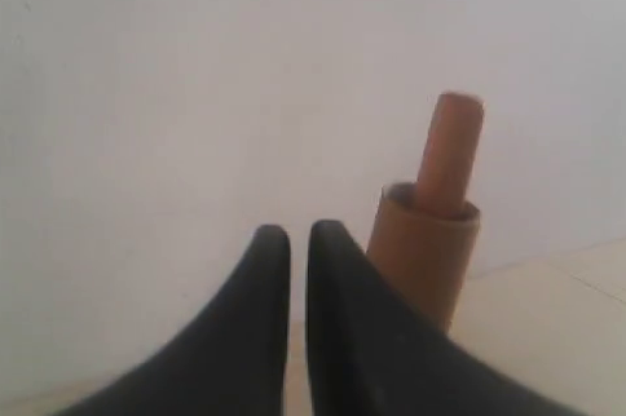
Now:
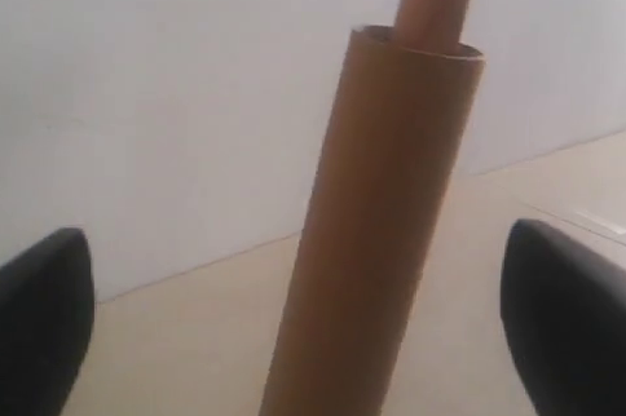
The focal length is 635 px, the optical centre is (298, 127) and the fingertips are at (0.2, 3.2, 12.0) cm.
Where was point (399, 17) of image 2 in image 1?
[419, 178]
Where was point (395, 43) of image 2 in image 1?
[412, 204]
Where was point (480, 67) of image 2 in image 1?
[475, 229]
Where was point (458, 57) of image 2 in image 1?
[456, 222]
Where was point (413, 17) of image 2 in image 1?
[427, 181]
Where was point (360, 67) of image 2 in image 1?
[386, 224]
